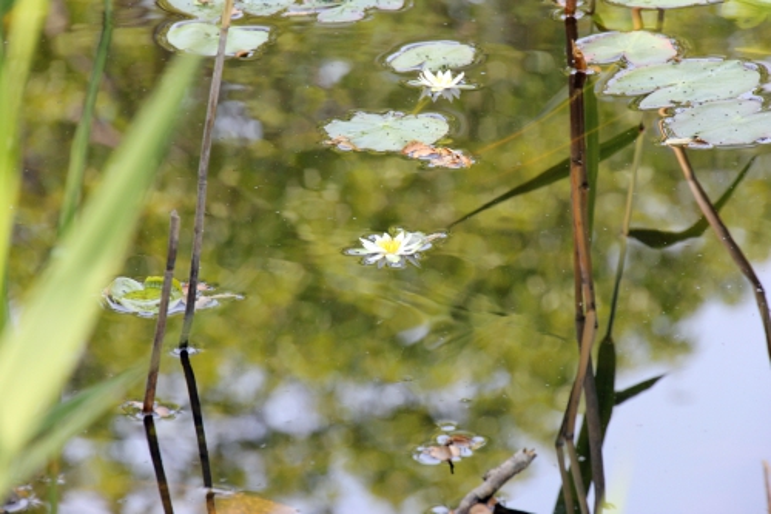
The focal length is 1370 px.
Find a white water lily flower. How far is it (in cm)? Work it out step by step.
Location: (393, 247)
Edge pixels: (346, 253), (446, 236)
Apparent span = sqrt((446 - 346)^2 + (253 - 236)^2) = 101 px
Real span ≈ 11.8 cm
Distance from the camera = focal length * real span / apparent span = 1370 * 11.8 / 101 = 160.1 cm
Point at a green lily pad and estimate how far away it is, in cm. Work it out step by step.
Location: (685, 82)
Edge pixels: (605, 88), (759, 76)
Apparent span = sqrt((759 - 605)^2 + (88 - 76)^2) = 154 px
Real span ≈ 21.4 cm
Distance from the camera = focal length * real span / apparent span = 1370 * 21.4 / 154 = 190.4 cm
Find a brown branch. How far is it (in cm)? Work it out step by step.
Location: (162, 315)
Edge pixels: (147, 414), (176, 212)
Apparent span = sqrt((176 - 147)^2 + (414 - 212)^2) = 204 px
Real span ≈ 19.7 cm
Distance from the camera = focal length * real span / apparent span = 1370 * 19.7 / 204 = 132.3 cm
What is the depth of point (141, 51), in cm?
207.9
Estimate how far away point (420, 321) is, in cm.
149.5
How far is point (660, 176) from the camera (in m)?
1.705
